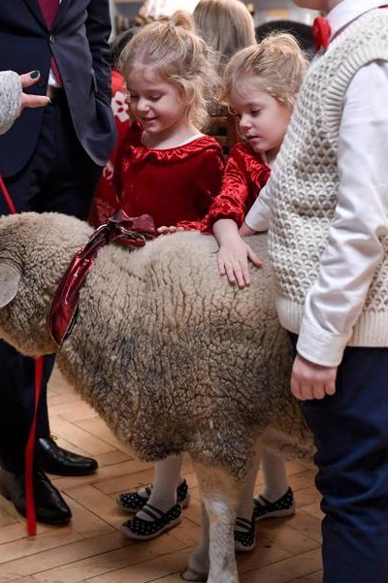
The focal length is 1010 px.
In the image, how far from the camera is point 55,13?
2.64 meters

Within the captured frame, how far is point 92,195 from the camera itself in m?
2.83

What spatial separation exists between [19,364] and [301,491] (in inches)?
34.4

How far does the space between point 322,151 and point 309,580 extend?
3.84ft

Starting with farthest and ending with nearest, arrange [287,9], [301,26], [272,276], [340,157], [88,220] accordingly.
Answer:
[287,9], [301,26], [88,220], [272,276], [340,157]

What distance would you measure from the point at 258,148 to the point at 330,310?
81 cm

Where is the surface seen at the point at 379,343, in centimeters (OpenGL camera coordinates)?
(31, -9, -171)

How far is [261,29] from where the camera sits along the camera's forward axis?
16.1 ft

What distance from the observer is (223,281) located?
2095 mm

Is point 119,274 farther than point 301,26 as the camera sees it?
No

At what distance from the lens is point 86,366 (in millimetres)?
2215

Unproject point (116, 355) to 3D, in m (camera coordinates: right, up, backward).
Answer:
(-0.16, -0.14, -2.18)

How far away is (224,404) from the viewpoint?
2.09 m

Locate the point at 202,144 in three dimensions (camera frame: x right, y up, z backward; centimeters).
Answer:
(2, 37, -250)

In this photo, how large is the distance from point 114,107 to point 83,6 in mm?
465

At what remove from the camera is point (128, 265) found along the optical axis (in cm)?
223

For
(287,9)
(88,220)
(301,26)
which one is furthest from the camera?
(287,9)

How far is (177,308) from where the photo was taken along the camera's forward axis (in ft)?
6.91

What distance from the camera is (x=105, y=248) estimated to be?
2.26 m

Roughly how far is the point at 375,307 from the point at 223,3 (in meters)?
1.64

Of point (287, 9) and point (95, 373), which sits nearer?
point (95, 373)

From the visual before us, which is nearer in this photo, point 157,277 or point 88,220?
point 157,277

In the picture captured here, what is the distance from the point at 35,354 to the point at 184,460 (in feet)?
3.49
